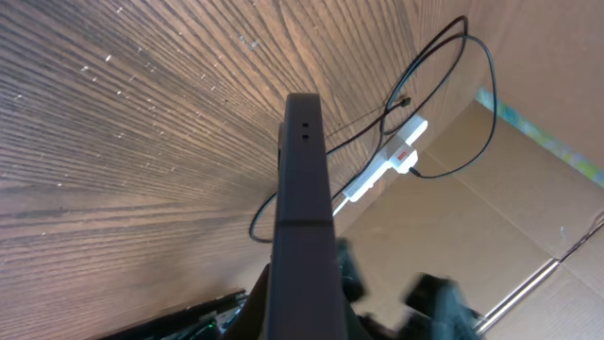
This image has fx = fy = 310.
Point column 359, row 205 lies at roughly 0.844 metres from the camera.
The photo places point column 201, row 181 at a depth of 0.260 metres.
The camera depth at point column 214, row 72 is 0.188 metres.
